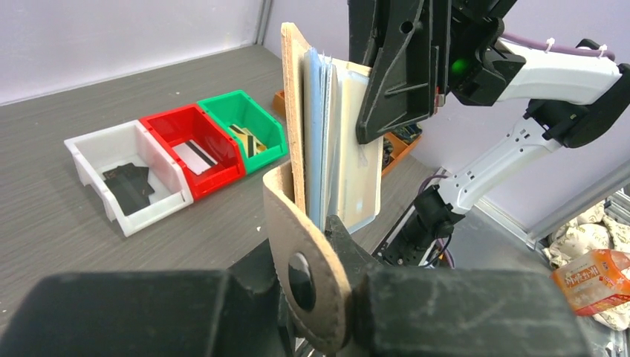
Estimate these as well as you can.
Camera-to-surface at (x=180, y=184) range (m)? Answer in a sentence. The depth of the surface at (x=180, y=184) is 0.552m.
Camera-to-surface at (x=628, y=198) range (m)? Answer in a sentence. The depth of the surface at (x=628, y=198) is 1.118m.
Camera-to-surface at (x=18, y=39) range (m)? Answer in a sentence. The depth of the surface at (x=18, y=39) is 0.581m.
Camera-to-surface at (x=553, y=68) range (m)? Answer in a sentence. The depth of the surface at (x=553, y=68) is 0.363m.
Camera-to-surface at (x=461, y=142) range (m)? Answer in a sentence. The depth of the surface at (x=461, y=142) is 0.869m.
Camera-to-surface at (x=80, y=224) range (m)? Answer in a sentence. The depth of the surface at (x=80, y=224) is 0.507m.
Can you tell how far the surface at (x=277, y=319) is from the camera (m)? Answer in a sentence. The z-distance from the camera to the surface at (x=277, y=319) is 0.074m.
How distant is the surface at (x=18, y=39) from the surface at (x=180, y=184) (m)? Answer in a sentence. Going straight from the surface at (x=180, y=184) to the surface at (x=18, y=39) covers 0.408m.
